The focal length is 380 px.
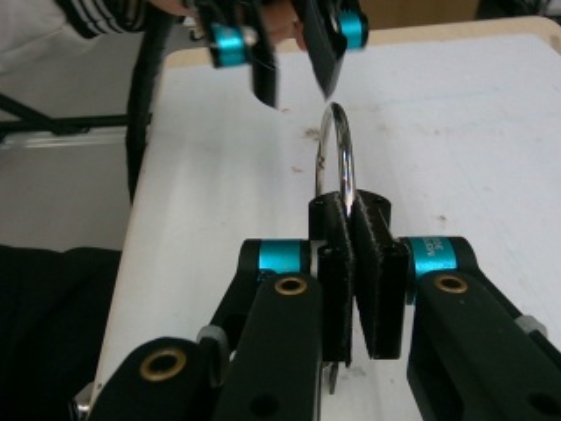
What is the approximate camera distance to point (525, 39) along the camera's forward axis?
493 millimetres

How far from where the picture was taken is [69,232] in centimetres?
109.1

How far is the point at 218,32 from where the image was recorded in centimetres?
15.1

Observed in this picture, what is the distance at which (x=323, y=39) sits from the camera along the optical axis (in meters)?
0.165

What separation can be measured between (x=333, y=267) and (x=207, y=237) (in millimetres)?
243

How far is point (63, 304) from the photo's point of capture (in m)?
0.390

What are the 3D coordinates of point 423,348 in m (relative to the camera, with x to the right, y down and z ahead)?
(0.027, 0.026, 0.070)

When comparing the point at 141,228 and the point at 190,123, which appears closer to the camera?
the point at 141,228

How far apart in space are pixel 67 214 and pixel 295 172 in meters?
0.998

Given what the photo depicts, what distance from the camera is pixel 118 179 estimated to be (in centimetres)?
121.3

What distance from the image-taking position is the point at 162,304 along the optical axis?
0.278 meters

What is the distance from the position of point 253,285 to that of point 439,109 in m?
0.387

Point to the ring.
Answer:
[344,158]

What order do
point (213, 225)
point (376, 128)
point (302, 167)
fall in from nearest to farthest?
point (213, 225) → point (302, 167) → point (376, 128)

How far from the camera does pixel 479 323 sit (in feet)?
0.191

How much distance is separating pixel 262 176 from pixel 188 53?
27.4 centimetres

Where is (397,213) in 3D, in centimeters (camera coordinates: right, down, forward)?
(9.8, 0.2, 31.3)

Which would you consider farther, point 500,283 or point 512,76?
point 512,76
